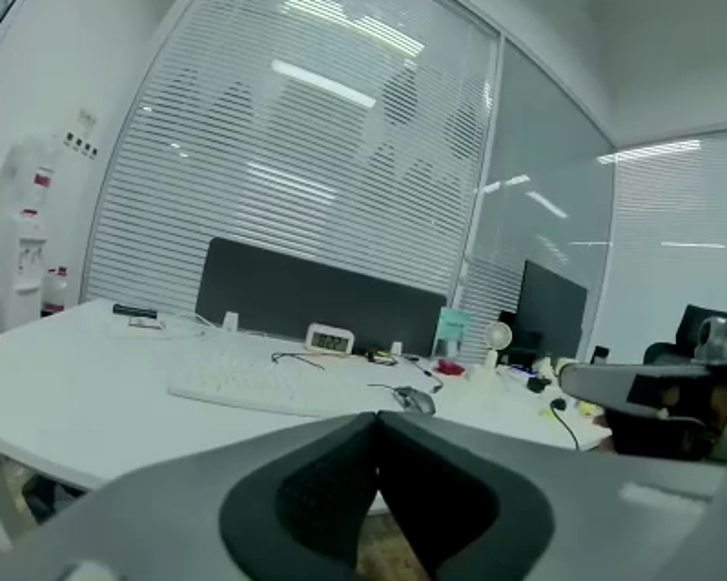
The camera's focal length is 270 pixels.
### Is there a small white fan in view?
Yes, a small white fan is standing on the desk.

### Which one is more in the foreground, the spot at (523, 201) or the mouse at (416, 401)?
Between the spot at (523, 201) and the mouse at (416, 401), the one that comes first in depth is the mouse at (416, 401).

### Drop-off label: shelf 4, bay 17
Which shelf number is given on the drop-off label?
Shelf 4

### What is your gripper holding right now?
Nothing

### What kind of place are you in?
I'm in an office with desks and glass partitions covered by blinds.

